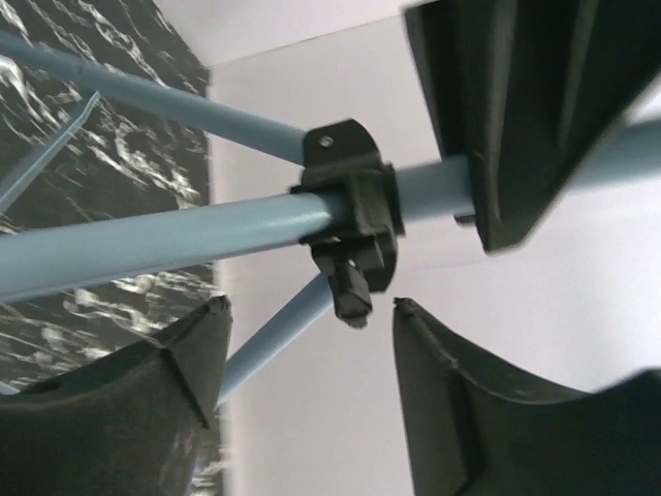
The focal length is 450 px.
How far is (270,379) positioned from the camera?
2.014ft

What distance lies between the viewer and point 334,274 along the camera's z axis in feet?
0.451

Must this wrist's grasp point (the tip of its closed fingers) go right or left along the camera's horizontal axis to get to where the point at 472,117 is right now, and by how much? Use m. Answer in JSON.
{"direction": "right", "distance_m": 0.045}

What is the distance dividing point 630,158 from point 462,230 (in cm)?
49.7

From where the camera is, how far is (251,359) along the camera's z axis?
190 mm

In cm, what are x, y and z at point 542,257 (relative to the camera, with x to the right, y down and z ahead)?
(27.8, 1.3, 58.4)

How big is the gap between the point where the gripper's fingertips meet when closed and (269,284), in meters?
0.511

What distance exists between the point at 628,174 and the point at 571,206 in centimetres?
51.7

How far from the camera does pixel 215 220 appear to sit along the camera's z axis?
0.112 metres

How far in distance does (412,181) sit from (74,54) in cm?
42.3

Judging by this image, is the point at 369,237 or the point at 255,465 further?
the point at 255,465

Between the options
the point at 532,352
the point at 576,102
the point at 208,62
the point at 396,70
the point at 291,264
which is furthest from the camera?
the point at 208,62

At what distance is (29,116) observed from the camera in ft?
1.168

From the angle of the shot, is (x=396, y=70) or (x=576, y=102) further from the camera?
(x=396, y=70)

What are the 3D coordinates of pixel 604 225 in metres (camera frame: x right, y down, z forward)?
(0.356, -0.029, 0.577)

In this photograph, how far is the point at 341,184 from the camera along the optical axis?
12.6 centimetres

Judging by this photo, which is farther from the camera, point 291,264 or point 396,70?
point 396,70

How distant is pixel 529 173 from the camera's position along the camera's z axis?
127 mm

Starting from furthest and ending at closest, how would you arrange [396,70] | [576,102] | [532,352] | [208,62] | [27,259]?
1. [208,62]
2. [396,70]
3. [532,352]
4. [576,102]
5. [27,259]

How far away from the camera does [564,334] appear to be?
55.6 cm

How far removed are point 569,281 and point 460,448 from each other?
575 millimetres

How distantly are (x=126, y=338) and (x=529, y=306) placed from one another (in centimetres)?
47.5

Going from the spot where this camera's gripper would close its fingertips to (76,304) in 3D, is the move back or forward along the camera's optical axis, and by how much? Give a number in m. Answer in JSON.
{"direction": "forward", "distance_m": 0.219}

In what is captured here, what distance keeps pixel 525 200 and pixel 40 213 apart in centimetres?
35.8

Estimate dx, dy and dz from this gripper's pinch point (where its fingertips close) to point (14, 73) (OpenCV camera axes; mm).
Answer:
(-240, -155, 200)

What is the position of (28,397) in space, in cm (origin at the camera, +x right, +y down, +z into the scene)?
(-4.4, 2.2, 6.4)

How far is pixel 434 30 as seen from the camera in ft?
0.450
